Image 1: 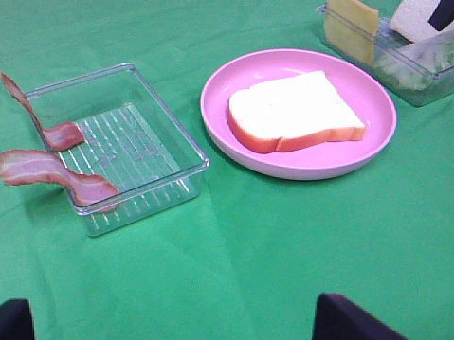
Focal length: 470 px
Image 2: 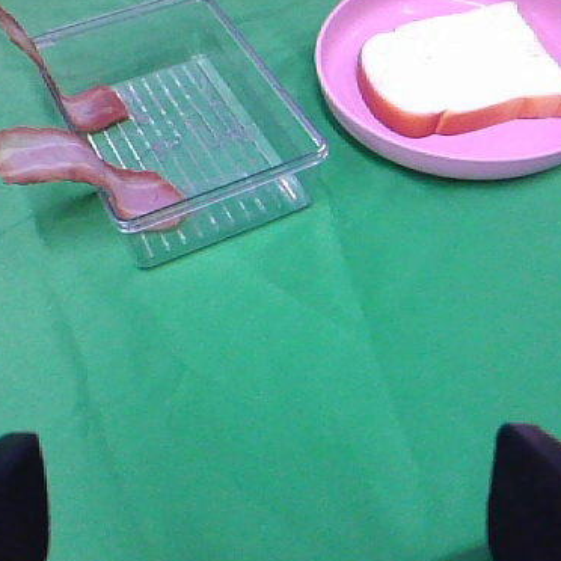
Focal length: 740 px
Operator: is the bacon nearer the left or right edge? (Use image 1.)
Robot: left
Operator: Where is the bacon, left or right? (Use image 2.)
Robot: left
